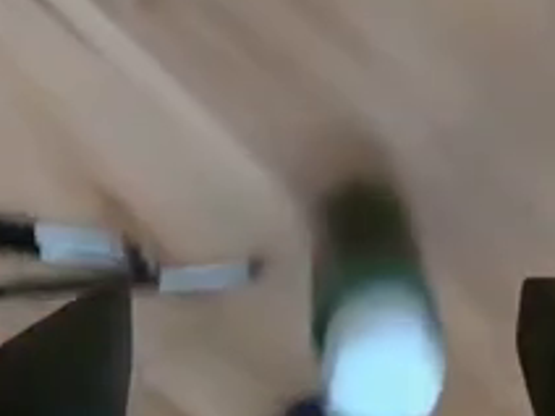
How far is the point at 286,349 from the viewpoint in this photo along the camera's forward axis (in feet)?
1.003

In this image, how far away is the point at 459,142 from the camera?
27.7cm

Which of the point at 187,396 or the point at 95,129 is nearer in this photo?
the point at 95,129

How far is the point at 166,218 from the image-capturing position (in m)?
0.291

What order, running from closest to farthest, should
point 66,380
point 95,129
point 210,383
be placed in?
point 66,380 < point 95,129 < point 210,383

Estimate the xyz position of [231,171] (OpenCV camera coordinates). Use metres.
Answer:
(-0.015, -0.012, 0.284)

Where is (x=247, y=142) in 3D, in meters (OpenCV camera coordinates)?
(-0.010, -0.022, 0.280)

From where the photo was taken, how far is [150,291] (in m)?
0.299

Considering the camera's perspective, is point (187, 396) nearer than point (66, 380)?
No

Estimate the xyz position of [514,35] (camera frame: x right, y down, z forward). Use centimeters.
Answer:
(7.4, -5.4, 26.4)

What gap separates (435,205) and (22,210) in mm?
141

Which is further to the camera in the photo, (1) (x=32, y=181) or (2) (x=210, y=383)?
(2) (x=210, y=383)

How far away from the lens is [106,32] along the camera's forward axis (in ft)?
0.884

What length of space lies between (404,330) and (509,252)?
0.108 metres

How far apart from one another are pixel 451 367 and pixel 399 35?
120mm

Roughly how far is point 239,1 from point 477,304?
5.18 inches

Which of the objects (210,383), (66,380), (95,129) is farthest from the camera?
(210,383)

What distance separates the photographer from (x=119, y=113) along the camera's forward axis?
279 mm

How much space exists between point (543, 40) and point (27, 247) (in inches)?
7.26

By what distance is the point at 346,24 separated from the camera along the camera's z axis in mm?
266

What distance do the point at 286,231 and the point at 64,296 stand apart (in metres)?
0.083

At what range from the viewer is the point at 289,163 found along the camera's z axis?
0.282m

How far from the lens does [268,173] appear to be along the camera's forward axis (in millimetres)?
284
